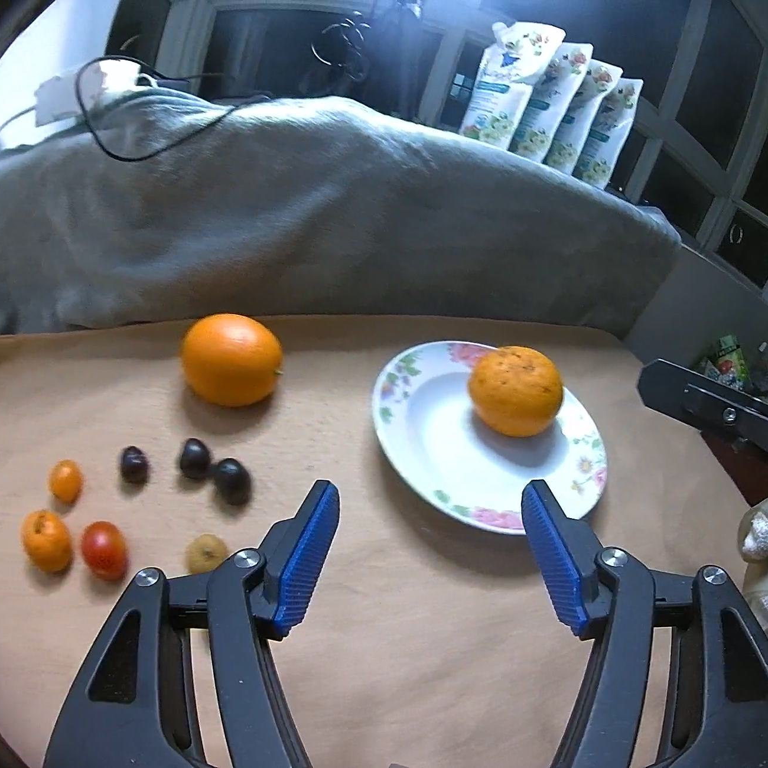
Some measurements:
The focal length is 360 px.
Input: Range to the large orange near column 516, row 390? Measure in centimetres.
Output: 25.0
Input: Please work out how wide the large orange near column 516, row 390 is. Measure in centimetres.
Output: 7.1
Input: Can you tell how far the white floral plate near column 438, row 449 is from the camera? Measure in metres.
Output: 0.256
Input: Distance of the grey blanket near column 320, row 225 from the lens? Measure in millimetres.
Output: 244
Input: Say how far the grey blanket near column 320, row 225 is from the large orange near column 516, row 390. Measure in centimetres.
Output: 19.0
